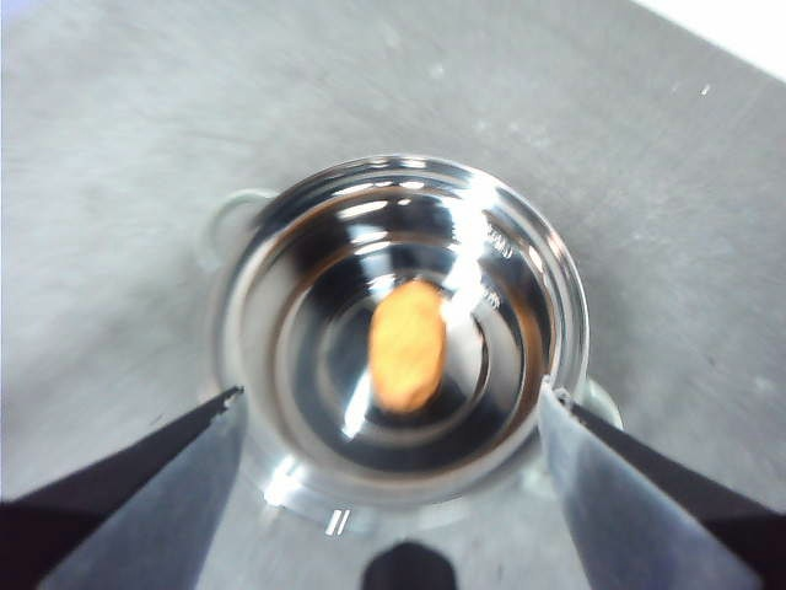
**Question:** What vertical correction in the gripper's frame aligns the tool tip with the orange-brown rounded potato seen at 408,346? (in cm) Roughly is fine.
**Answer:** down by 10 cm

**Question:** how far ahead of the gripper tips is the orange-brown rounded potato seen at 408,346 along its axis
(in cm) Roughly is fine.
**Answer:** 22 cm

